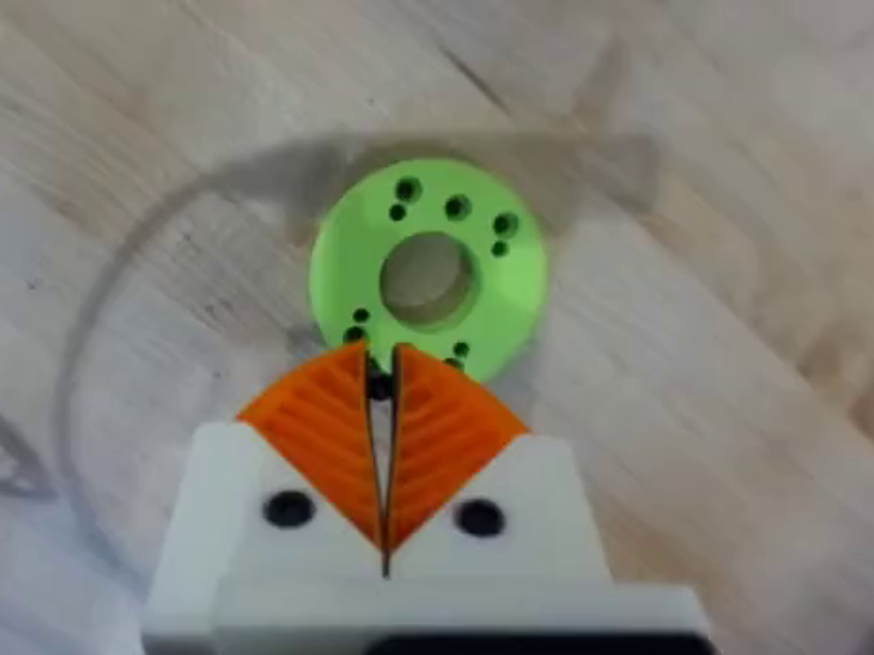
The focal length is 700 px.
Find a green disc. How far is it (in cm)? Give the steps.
Pixel: (427, 197)
Endpoints: (314, 251), (548, 280)
Size in pixels = sqrt((548 - 314)**2 + (280 - 251)**2) = 236 px
Physical size ~ 8.7 cm
Distance from the camera = focal length * physical size / size in pixels = 700 * 8.7 / 236 = 25.8 cm
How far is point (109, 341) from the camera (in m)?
0.27
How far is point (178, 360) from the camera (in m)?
0.28
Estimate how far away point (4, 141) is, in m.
0.25
